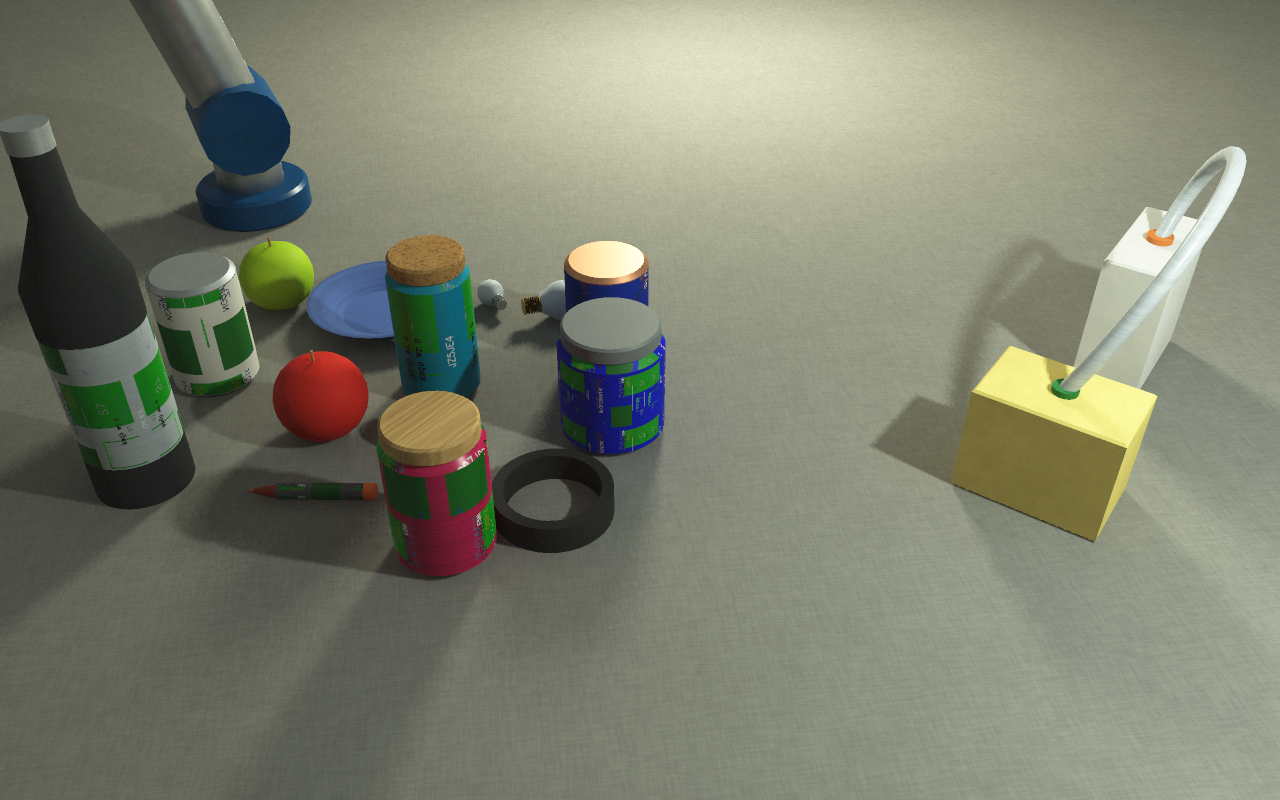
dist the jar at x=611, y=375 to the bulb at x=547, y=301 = 22 centimetres
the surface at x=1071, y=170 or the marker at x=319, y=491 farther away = the surface at x=1071, y=170
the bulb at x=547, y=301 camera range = 106 centimetres
